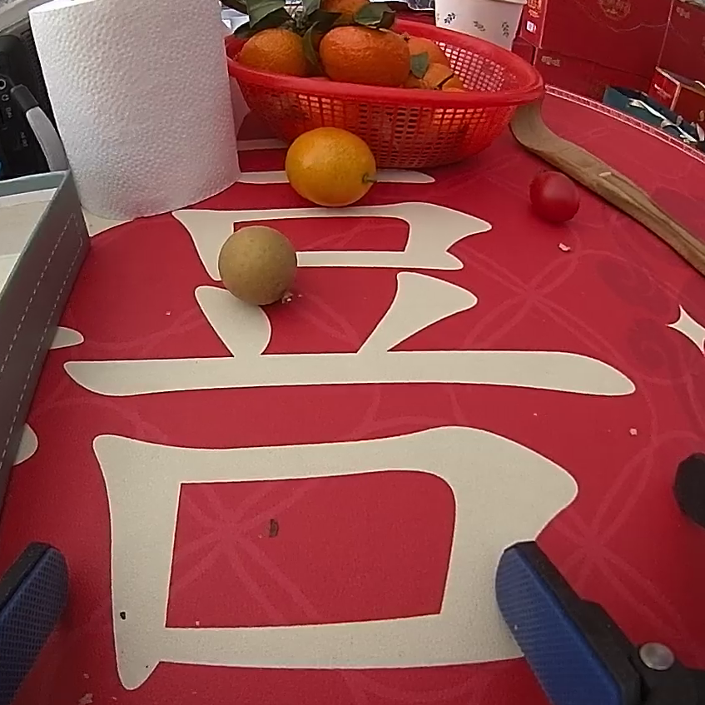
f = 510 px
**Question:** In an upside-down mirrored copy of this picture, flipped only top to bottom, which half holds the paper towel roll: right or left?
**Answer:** left

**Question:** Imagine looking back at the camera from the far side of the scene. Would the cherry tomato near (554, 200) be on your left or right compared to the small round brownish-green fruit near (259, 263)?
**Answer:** left

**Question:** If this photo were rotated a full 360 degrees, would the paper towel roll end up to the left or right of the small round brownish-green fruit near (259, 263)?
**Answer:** left

